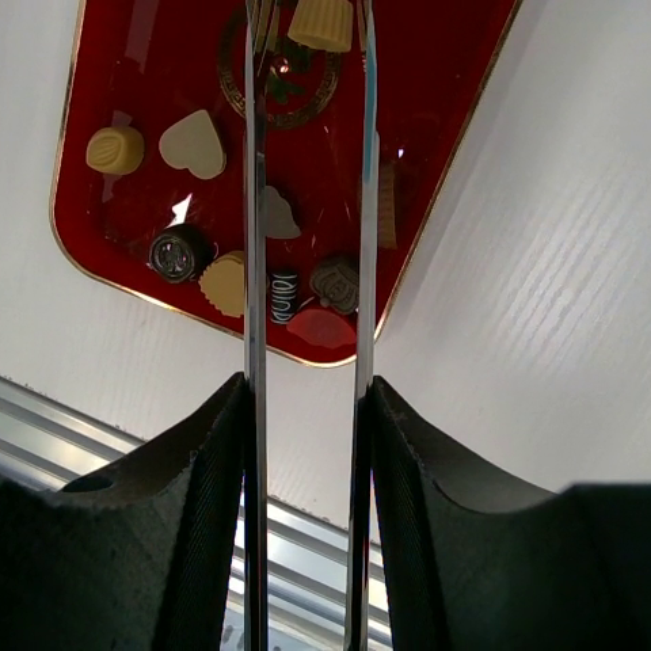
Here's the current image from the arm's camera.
<question>To move the red tray at (155, 61) toward the frame edge it is already nearest, should the wrist yaw left or right? Format: JSON</question>
<answer>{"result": "right"}</answer>
<question>Turning the camera which way, right or left, would succeed in moving the red tray at (155, 61) toward the centre of the frame? Format: JSON</question>
<answer>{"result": "left"}</answer>
